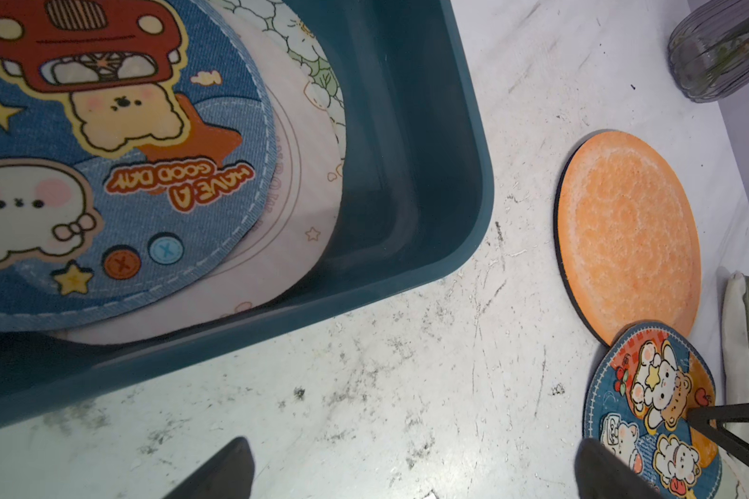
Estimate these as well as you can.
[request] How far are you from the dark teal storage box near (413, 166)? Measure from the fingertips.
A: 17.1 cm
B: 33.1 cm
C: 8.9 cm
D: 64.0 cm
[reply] A
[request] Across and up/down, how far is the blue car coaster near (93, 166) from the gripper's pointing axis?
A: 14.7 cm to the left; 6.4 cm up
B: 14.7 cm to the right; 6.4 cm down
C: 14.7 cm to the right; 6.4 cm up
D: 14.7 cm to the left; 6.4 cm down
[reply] A
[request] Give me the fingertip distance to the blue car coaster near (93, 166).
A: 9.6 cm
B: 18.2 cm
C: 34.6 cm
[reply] B
